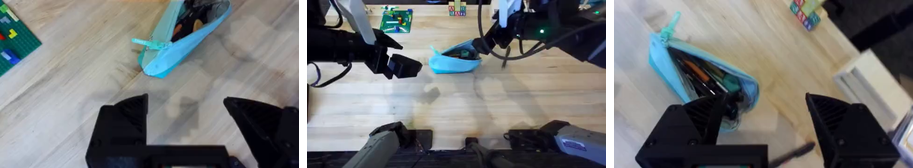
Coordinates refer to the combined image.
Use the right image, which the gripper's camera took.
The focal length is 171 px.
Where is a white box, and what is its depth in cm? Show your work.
Position in the image: (861, 74)
Edge pixels: (850, 63), (899, 121)
Size in the image = sqrt((899 - 850)**2 + (121 - 63)**2) = 76 px
True size ~ 18.2 cm
Depth = focal length * true size / size in the image = 171 * 18.2 / 76 = 40.9 cm
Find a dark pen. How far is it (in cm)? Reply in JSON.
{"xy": [794, 154], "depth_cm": 37.0}
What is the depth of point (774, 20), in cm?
45.5
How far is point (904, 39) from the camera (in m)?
1.95
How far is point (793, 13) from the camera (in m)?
0.48
